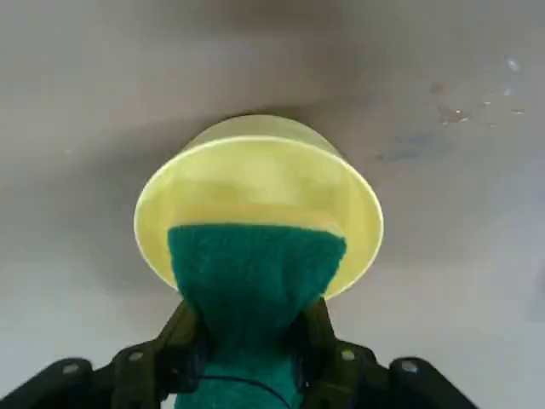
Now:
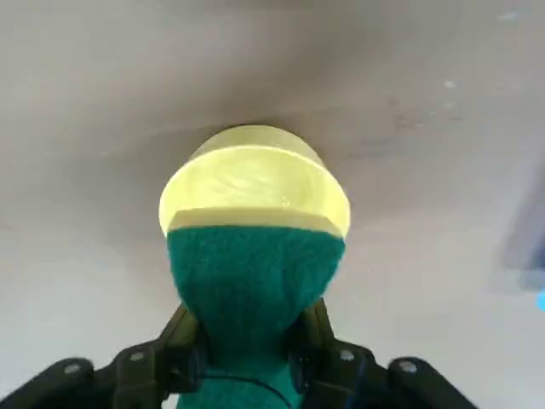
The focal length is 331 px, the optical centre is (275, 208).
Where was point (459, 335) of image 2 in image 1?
[490, 369]
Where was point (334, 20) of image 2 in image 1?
out of view
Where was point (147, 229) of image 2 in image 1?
[129, 244]
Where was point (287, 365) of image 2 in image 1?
moved
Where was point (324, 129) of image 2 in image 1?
[346, 122]
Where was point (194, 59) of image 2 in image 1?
[183, 27]
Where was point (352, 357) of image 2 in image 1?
on the gripper
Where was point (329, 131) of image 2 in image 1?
[354, 126]
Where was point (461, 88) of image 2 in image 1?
[526, 70]
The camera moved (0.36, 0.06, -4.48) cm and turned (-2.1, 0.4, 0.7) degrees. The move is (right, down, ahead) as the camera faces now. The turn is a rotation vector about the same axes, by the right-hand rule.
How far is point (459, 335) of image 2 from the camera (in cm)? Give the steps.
Match in image 1: (490, 369)
Lens distortion: small
With the camera's turn undone = (490, 369) rotated by (2.1, -0.4, -0.7) degrees = (485, 351)
Parallax in x = 485 - 459 = 26 px
Pixels from centre = 485 - 275 = 210 px
Depth = (focal length * move right - pixels from centre * move ahead) / parallax = (331 * 0.36 - 210 * (-4.48)) / 26 = (119.16 - (-940.8)) / 26 = 1059.96 / 26 = 40.8 cm
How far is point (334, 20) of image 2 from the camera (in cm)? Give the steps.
Match in image 1: out of view, so can't triangulate
Depth by eye ~ 17.0 cm
